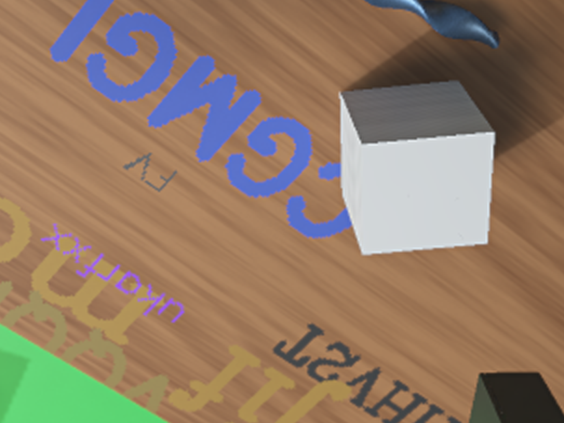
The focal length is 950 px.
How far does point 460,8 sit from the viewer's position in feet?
0.703

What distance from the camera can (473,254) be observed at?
9.97 inches

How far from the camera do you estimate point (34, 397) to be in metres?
0.263

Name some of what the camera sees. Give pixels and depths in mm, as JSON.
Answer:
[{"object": "cube", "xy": [416, 166], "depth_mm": 206}]

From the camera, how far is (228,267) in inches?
9.73

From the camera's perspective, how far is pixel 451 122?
0.685 ft

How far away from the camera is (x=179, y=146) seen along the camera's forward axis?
0.748ft
